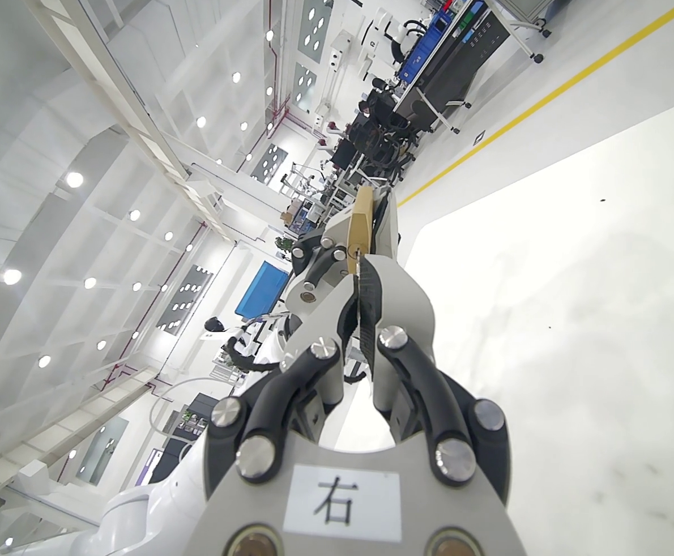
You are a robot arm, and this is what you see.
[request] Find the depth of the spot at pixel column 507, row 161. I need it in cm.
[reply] approximately 178.1 cm
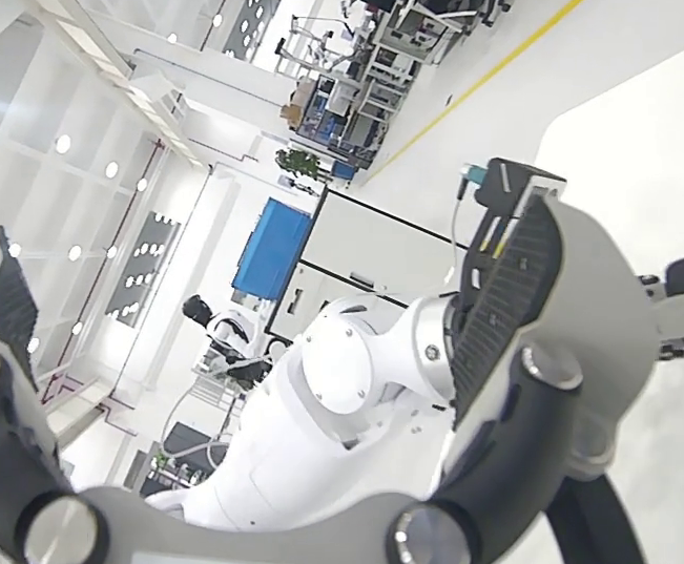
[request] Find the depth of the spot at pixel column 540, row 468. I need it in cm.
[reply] approximately 9.3 cm
